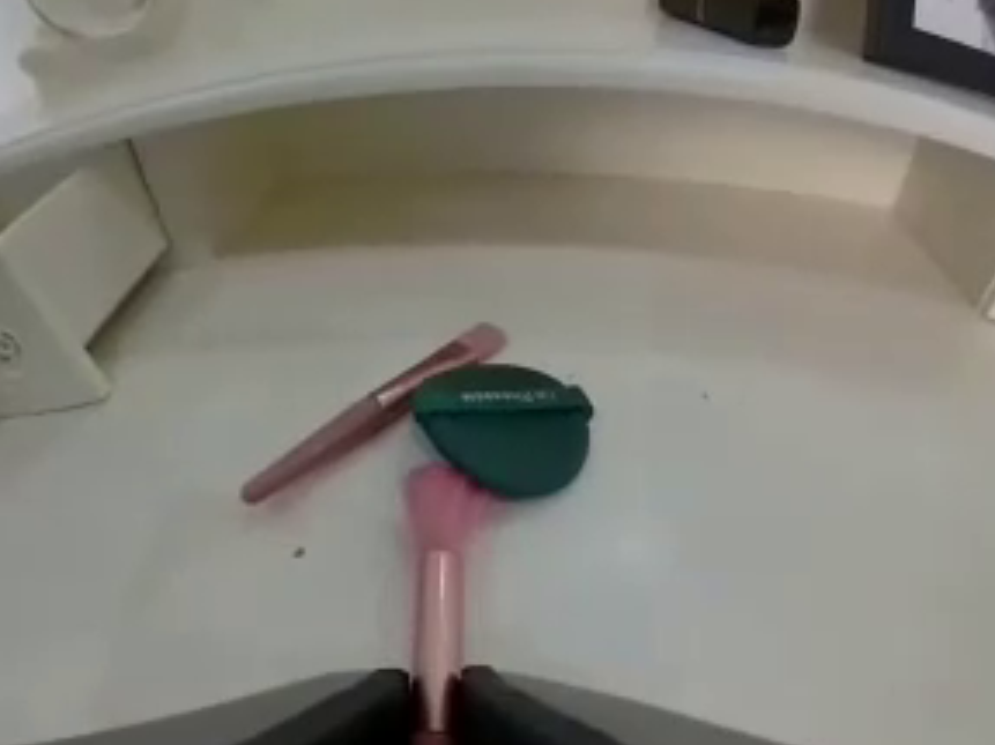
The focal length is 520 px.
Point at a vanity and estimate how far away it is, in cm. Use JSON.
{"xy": [379, 15], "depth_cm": 23.3}
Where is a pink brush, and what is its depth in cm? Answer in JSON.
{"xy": [379, 407], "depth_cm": 16.6}
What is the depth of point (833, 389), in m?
0.16
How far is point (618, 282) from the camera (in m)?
0.21
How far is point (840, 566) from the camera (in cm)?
12.0
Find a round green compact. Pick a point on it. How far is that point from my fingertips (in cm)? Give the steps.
Where the fingertips would meet: at (398, 656), depth ~ 10.7 cm
Round green compact: at (504, 427), depth ~ 15.0 cm
Forward = object depth - fingertip depth = 15.0 - 10.7 = 4.3 cm
Right of the fingertips ~ 2.8 cm
Down from the fingertips ~ -4.8 cm
Total distance = sqrt(forward**2 + right**2 + down**2) = sqrt(4.3**2 + 2.8**2 + (-4.8)**2) = 7.0 cm
